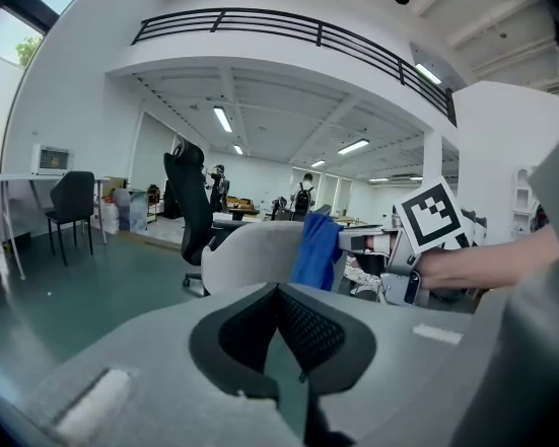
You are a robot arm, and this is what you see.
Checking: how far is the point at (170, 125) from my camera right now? approx. 300.0 cm
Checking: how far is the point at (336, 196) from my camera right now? approx. 535.4 cm
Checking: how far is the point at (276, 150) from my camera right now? approx. 483.7 cm
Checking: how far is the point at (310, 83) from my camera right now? approx. 172.1 cm
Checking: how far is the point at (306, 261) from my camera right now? approx. 24.0 cm
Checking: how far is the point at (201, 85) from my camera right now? approx. 190.7 cm
